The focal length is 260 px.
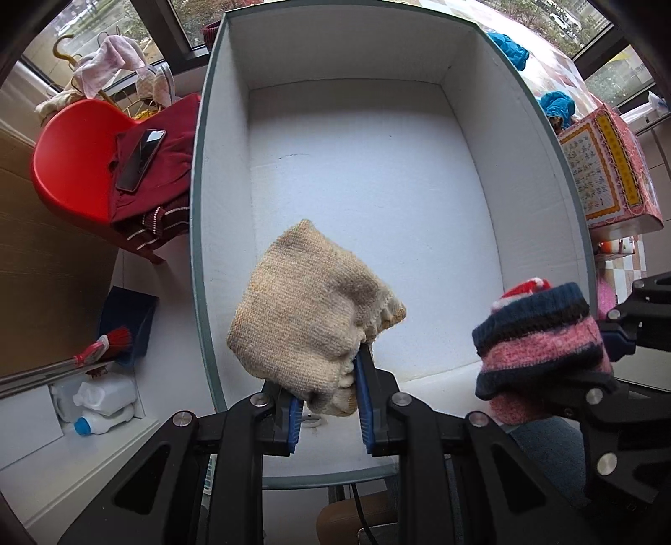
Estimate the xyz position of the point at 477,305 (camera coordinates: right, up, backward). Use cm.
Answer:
(11.9, -1.5, -18.1)

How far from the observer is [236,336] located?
7.1cm

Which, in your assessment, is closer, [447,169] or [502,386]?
[502,386]

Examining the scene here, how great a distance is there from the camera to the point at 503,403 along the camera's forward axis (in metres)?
0.088

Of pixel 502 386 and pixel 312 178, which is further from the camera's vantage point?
pixel 312 178

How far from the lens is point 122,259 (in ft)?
2.319

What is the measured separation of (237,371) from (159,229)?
45.6 centimetres

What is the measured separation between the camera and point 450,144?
19.0 cm

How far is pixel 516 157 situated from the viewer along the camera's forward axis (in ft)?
0.438

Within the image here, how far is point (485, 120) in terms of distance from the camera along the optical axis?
0.498 feet

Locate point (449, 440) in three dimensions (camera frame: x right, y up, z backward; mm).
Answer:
(36, -46, -61)

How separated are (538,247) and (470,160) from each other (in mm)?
106

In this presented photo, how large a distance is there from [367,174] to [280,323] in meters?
0.153

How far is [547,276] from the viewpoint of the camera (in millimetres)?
128

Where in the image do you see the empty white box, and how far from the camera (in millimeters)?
(369, 201), 183 millimeters

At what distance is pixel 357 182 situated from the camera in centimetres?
18.3

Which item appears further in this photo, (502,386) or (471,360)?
(471,360)

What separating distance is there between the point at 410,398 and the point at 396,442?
0.018 meters

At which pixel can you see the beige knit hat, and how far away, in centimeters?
[310,319], 7.8 centimeters
